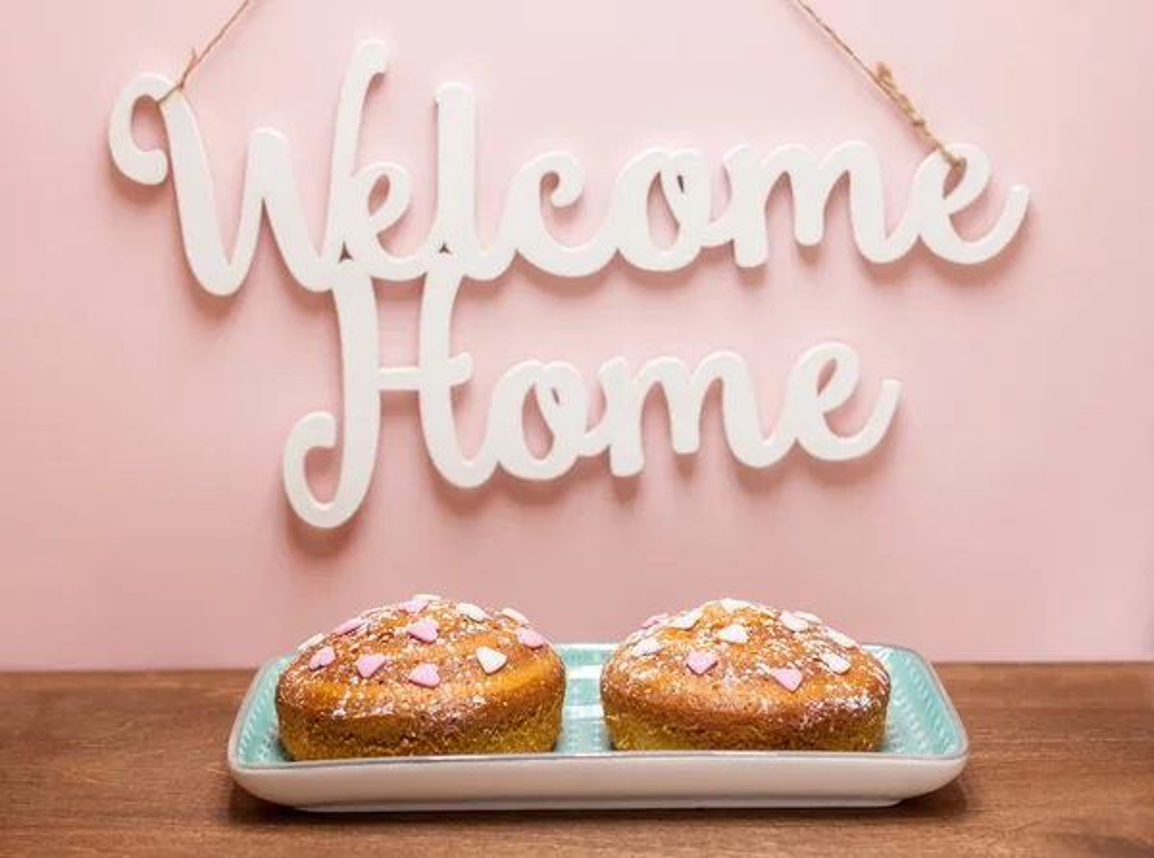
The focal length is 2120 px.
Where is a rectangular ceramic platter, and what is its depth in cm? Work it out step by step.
Position in the image: (604, 766)
Opposite edges: (229, 766), (968, 749)
Apparent span = √((968 − 229)² + (766 − 749)²) = 739 px
Real span ≈ 25.0 cm
Depth = focal length × real span / apparent span = 2120 × 25.0 / 739 = 71.7 cm
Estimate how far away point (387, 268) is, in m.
0.855
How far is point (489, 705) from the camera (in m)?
0.735
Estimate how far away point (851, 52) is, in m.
0.854
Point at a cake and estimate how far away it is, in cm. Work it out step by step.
Position in the image: (422, 683)
Opposite edges: (279, 695), (564, 676)
Apparent span = √((564 − 279)² + (695 − 676)²) = 286 px
Real span ≈ 10.0 cm
Depth = focal length × real span / apparent span = 2120 × 10.0 / 286 = 74.1 cm
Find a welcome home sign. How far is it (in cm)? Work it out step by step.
Position in the image: (554, 256)
Opposite edges: (185, 249), (993, 256)
Apparent span = √((993 − 185)² + (256 − 249)²) = 808 px
Real span ≈ 32.6 cm
Depth = focal length × real span / apparent span = 2120 × 32.6 / 808 = 85.5 cm
